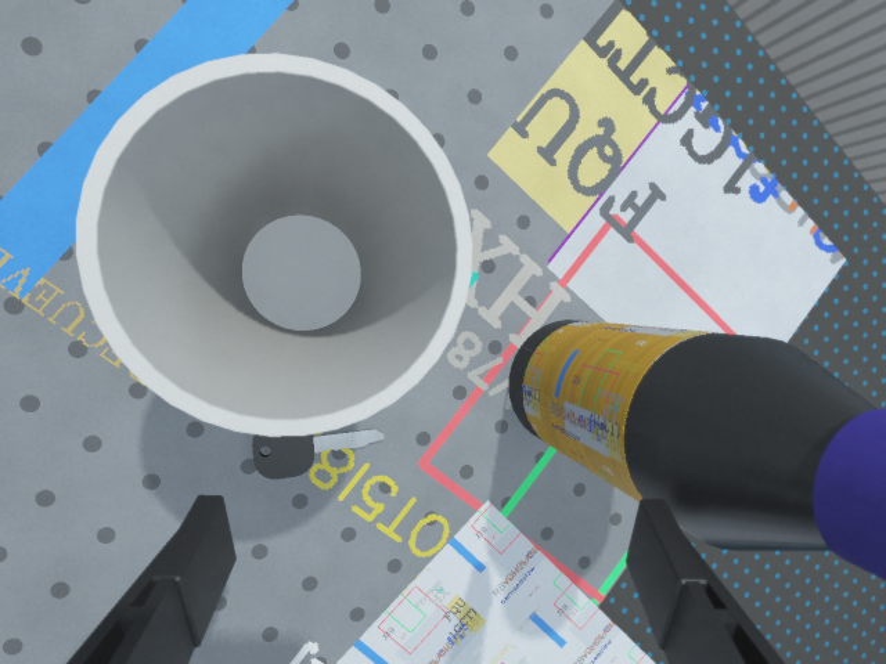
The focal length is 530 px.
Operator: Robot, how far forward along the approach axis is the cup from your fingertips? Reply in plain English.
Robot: Estimated 3.5 inches.
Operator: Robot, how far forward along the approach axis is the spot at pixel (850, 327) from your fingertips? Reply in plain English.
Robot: Estimated 5.4 inches.
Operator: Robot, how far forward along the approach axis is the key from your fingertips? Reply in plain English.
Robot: Estimated 2.5 inches.
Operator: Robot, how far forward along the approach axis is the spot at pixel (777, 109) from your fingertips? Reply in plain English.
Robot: Estimated 6.4 inches.
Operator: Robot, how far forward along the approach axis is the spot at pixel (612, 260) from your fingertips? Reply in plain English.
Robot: Estimated 4.7 inches.
